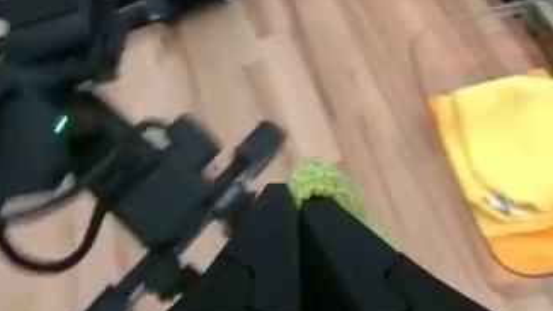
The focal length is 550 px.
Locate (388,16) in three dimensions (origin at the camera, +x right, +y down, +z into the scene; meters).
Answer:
(0.142, -0.178, 0.696)

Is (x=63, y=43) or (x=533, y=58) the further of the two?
(x=533, y=58)

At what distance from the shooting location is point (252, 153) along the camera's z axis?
37.3 cm

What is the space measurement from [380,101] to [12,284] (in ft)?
1.55

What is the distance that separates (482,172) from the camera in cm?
53.2

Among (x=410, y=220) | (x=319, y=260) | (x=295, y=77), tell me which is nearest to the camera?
(x=319, y=260)

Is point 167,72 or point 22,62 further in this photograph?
point 167,72

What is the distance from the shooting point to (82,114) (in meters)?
0.35

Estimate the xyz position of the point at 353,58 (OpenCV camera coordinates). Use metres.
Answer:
(0.093, -0.120, 0.675)

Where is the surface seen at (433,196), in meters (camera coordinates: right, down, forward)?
(0.160, 0.041, 0.579)

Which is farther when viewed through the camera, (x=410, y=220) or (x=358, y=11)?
(x=358, y=11)

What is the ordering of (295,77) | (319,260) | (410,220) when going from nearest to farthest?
(319,260), (410,220), (295,77)

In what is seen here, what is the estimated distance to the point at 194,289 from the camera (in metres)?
0.07

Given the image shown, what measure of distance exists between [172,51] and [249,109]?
0.506 ft

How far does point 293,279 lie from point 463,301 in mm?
20

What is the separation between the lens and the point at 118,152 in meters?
0.36

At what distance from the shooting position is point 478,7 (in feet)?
2.22

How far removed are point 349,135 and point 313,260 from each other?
21.69 inches

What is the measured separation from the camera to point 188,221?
35.9cm

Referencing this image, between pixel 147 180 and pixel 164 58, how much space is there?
16.19 inches

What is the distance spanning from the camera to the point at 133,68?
0.74 metres

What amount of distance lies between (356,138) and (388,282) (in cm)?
56.4

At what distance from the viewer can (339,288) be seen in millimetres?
74
